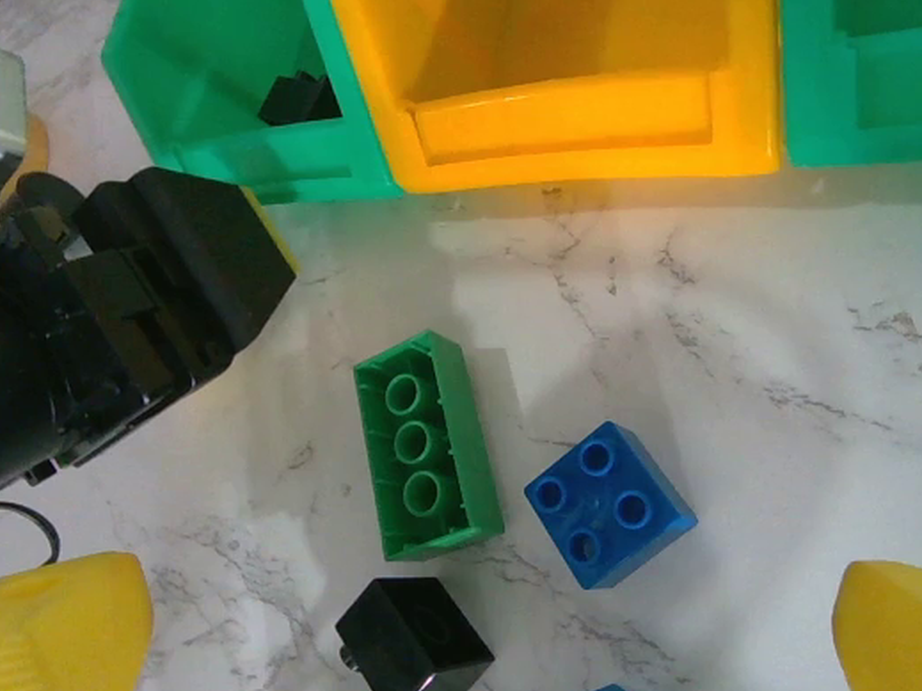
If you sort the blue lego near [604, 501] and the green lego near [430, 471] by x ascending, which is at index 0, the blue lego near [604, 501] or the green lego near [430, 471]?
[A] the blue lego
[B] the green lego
[B]
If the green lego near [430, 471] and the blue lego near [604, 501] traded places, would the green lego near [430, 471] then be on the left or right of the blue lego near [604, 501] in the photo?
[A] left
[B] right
[B]
